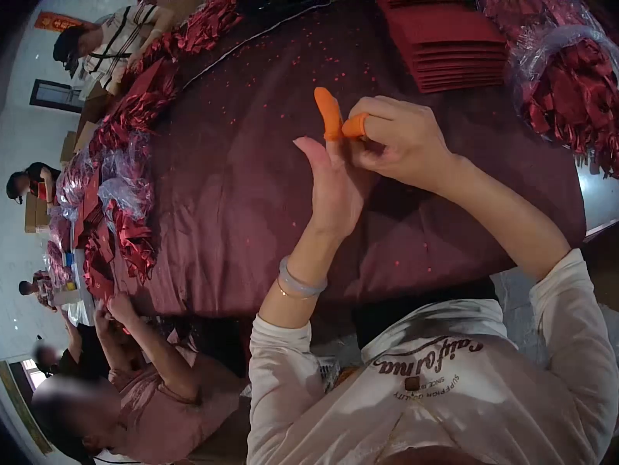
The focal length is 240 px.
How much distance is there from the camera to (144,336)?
501 mm

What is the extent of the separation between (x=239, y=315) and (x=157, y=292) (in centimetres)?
28.7

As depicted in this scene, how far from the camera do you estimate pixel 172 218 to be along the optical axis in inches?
18.71

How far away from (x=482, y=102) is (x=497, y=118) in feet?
0.106

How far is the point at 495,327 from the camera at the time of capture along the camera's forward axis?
31.4 cm

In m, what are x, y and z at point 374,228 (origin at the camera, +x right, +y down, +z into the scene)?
(0.083, -0.006, 0.296)

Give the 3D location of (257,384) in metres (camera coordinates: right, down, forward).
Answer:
(-0.070, 0.198, 0.259)

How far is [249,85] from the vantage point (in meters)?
0.381

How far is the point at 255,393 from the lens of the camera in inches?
9.85

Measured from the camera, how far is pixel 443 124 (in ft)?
0.853

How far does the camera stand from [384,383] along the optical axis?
231 mm

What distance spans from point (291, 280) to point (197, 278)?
10.05 inches

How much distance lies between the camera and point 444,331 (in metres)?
0.357

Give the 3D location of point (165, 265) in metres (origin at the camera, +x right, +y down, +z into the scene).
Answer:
(-0.344, 0.077, 0.486)

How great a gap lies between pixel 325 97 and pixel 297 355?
12.55 inches

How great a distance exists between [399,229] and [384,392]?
20.5 centimetres

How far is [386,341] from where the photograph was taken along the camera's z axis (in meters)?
0.450
